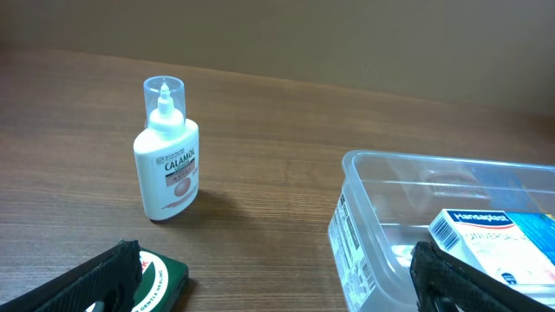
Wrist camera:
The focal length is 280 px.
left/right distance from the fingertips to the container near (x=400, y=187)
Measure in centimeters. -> 12.7 centimeters right
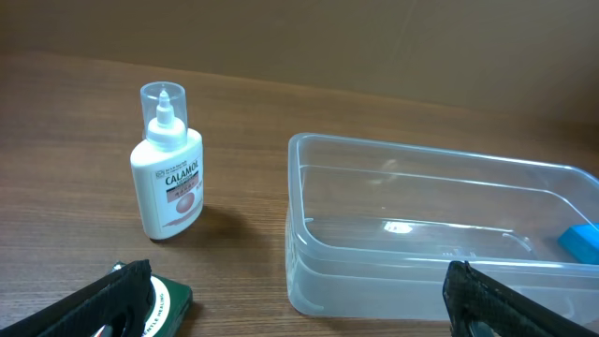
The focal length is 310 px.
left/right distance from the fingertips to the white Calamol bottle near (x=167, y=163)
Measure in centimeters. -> 9.9 centimeters left
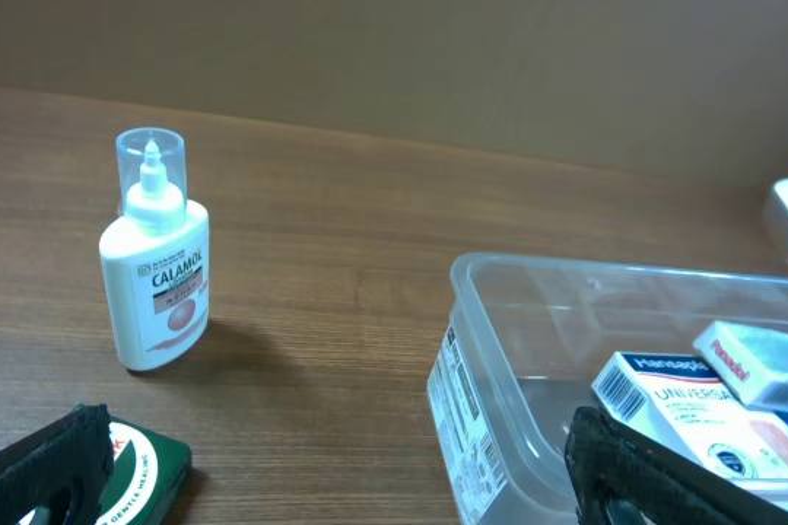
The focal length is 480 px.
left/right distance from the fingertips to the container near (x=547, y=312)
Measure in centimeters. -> 12.6 centimeters right
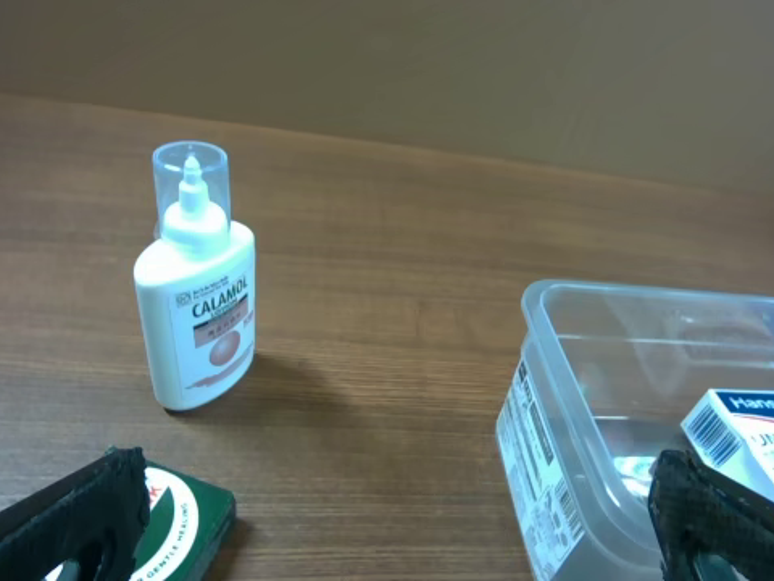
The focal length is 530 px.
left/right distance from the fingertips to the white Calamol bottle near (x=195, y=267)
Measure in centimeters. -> 9.0 centimeters left
